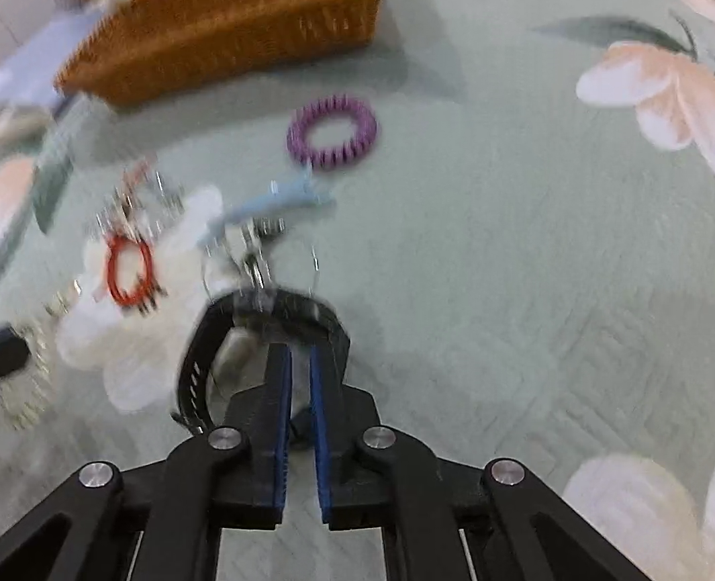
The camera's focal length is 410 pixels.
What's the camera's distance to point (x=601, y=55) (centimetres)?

23.3

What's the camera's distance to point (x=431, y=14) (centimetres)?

28.8

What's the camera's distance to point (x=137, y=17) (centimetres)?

33.4

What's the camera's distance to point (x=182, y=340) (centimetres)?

18.5

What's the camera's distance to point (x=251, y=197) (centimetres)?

22.1

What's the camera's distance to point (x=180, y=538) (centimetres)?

5.1

